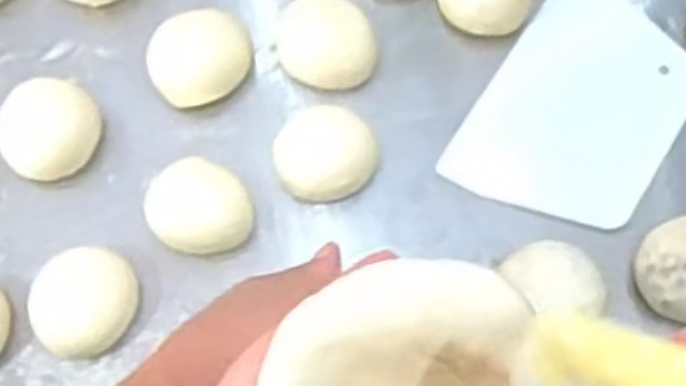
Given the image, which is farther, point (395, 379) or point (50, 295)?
point (50, 295)

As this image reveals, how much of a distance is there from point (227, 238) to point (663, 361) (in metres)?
0.356

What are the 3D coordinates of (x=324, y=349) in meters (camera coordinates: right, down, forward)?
(-0.005, 0.041, 0.280)

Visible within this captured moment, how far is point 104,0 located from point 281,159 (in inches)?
6.22

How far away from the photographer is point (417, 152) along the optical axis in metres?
0.589

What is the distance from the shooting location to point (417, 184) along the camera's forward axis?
584 millimetres

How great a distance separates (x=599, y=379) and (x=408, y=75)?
14.97 inches

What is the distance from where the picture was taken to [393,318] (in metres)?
0.286

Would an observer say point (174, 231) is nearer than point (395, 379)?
No

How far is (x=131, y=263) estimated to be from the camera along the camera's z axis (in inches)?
22.73

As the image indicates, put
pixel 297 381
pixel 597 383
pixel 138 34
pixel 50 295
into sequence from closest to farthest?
1. pixel 597 383
2. pixel 297 381
3. pixel 50 295
4. pixel 138 34

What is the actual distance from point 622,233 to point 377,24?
0.186 meters

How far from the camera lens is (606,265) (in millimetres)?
567

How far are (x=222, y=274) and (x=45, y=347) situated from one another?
3.72 inches

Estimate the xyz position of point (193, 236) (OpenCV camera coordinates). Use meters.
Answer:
(-0.077, 0.023, 0.564)

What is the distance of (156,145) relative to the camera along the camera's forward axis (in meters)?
0.604

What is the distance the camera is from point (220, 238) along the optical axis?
0.563 m

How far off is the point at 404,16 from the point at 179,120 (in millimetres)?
143

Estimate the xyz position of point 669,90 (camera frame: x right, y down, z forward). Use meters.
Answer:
(0.188, -0.059, 0.601)

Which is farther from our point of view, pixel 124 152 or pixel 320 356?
pixel 124 152

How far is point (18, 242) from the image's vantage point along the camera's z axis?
23.11 inches

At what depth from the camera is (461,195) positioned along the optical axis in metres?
0.583

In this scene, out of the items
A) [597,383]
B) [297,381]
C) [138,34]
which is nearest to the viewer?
[597,383]
